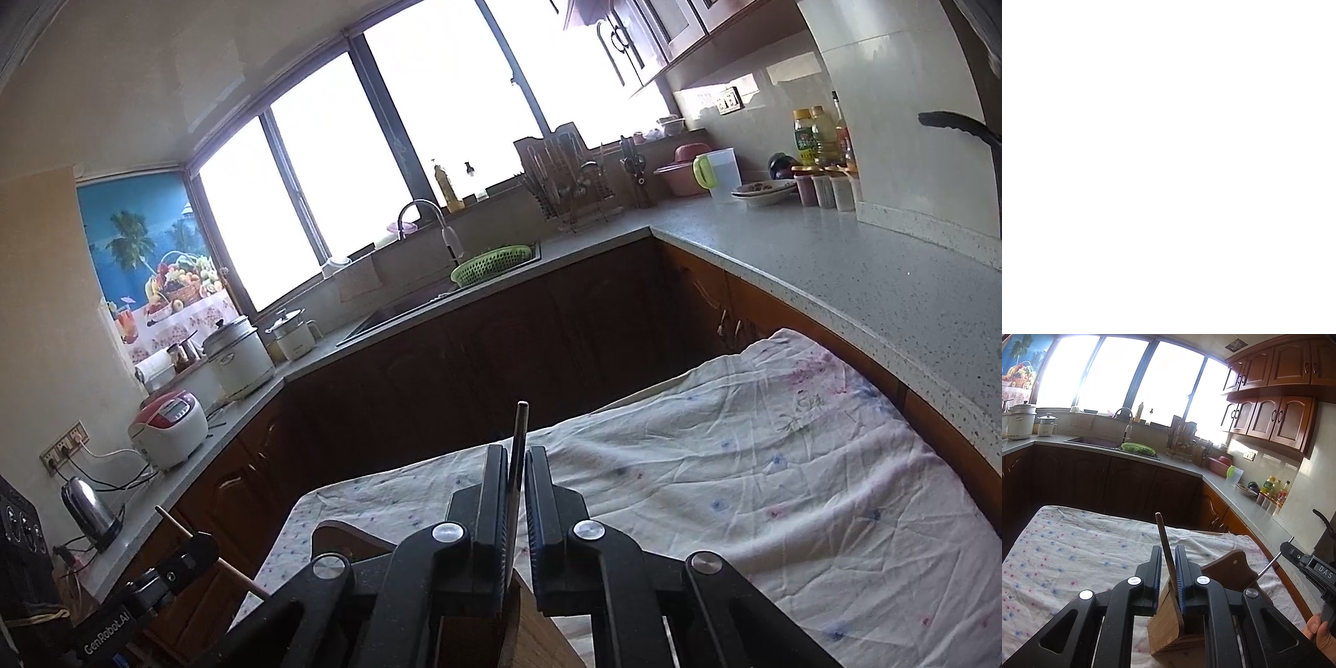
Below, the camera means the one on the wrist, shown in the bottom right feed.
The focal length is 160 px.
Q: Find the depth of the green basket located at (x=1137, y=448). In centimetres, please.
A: 116.6 cm
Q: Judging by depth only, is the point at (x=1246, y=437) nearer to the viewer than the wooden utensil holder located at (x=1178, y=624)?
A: no
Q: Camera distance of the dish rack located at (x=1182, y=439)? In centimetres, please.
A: 141.5 cm
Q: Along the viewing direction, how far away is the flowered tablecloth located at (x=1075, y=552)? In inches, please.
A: 11.3 in
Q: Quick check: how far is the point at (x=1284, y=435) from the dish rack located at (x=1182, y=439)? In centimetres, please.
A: 91.2 cm
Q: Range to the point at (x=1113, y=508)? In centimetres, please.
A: 122.3 cm
